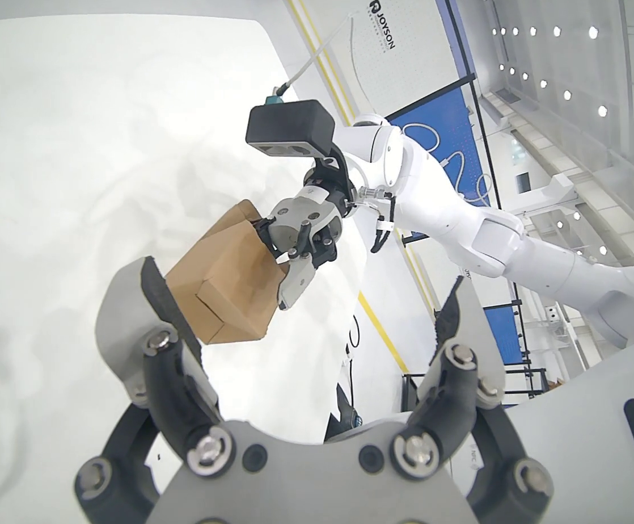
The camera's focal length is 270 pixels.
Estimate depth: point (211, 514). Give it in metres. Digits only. 0.05
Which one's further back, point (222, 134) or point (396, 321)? point (396, 321)
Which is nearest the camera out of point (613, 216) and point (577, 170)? point (613, 216)
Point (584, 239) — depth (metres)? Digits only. 4.64
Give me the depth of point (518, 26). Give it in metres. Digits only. 4.72
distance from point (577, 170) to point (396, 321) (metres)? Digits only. 5.32
